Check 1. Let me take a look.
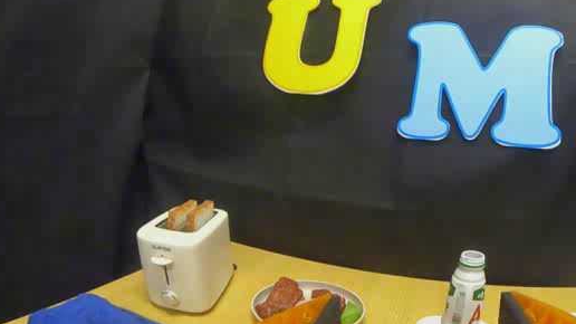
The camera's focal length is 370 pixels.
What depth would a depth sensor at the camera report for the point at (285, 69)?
95.4 cm
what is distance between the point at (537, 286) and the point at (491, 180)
32.8 cm
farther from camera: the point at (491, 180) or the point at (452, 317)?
The point at (491, 180)
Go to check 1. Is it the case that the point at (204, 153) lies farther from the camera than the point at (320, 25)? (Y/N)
Y
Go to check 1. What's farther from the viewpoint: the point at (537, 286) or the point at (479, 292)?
The point at (537, 286)
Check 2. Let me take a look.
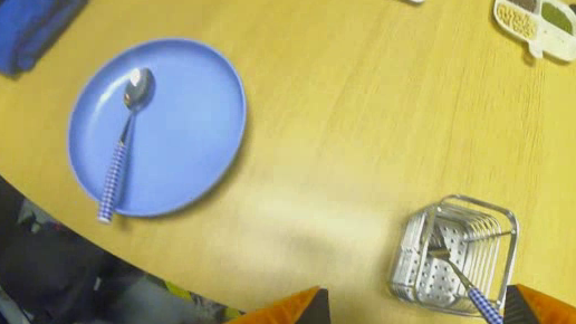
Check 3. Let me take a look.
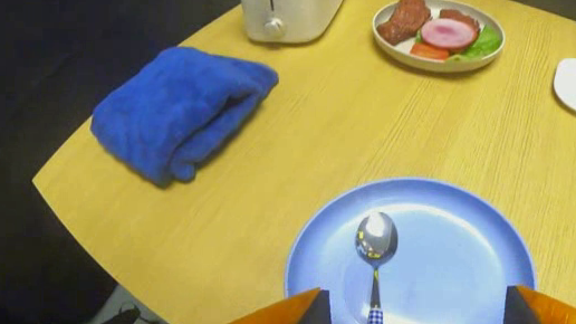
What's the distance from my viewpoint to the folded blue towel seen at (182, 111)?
37.9 cm
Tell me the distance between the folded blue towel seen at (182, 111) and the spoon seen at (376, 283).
27.0 cm
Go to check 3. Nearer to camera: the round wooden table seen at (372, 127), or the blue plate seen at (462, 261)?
The blue plate
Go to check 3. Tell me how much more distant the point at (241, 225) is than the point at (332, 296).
7.3 cm
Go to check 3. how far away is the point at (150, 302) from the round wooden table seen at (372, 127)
32.2 cm
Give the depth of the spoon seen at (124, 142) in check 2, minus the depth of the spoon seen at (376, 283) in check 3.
9.1 cm
